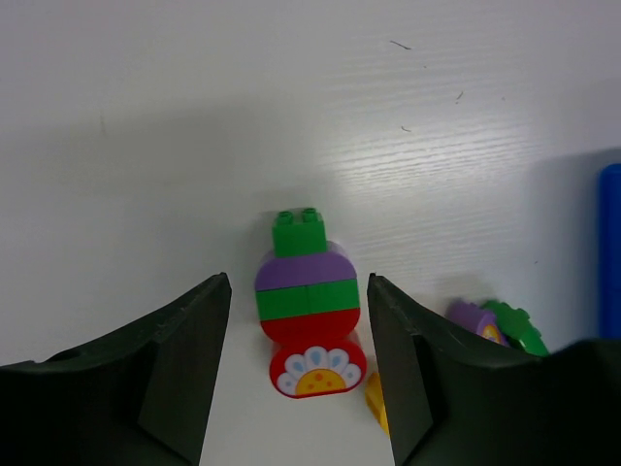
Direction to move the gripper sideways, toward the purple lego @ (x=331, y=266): right.
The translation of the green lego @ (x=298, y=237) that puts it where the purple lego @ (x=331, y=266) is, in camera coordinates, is 2.0 cm to the right, 1.7 cm down and 0.3 cm forward.
